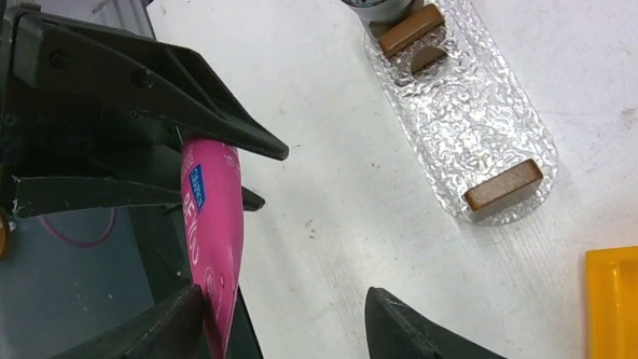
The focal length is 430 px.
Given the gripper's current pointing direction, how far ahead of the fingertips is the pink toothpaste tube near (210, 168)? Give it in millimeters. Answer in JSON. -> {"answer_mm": 58}
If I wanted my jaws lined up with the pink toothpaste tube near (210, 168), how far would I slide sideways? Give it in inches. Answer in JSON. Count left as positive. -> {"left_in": 1.2}
